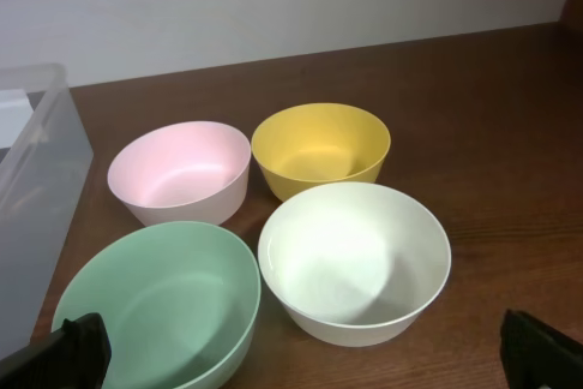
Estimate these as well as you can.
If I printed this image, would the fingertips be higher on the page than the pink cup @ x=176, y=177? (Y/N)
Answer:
N
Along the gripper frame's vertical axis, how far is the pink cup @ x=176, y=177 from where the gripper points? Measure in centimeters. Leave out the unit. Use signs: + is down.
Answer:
7.3
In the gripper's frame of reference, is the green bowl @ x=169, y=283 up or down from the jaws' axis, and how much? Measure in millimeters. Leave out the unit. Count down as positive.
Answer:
107
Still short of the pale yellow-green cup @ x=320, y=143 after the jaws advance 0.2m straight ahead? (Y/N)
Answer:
Y
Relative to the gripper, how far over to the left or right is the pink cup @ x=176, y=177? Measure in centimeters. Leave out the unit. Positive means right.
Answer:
-11.7
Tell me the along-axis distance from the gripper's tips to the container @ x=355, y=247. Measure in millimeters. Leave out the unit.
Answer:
182
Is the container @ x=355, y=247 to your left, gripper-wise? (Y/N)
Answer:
N
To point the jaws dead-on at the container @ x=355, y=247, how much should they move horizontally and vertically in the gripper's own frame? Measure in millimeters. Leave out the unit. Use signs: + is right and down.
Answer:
(45, 92)
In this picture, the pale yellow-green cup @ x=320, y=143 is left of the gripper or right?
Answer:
right
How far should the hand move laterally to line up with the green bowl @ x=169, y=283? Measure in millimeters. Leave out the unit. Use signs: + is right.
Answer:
-92
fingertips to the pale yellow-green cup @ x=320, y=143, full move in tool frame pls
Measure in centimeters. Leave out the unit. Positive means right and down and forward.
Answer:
(2.4, 4.9, 30.9)
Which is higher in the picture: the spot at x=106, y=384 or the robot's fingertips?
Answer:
the robot's fingertips
